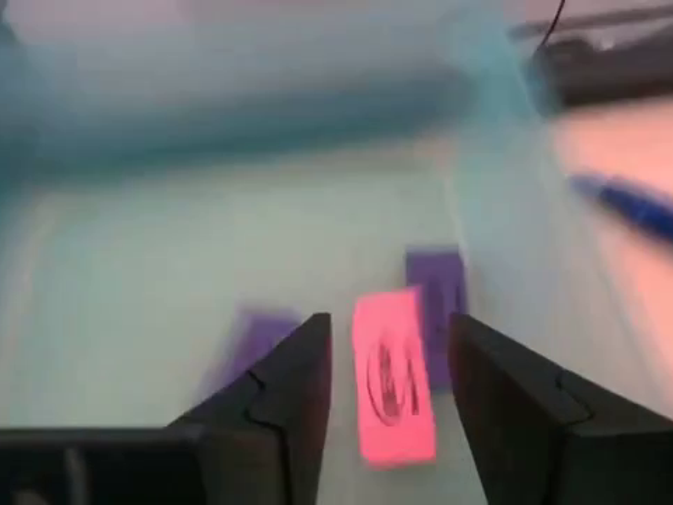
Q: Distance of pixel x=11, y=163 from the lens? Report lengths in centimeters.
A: 17.4
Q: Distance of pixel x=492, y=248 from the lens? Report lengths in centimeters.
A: 16.6
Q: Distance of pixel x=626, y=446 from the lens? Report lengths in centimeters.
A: 4.7
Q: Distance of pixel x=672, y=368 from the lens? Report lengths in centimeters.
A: 14.1
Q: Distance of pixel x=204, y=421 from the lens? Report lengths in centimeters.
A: 5.8
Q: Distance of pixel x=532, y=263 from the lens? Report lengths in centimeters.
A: 16.3
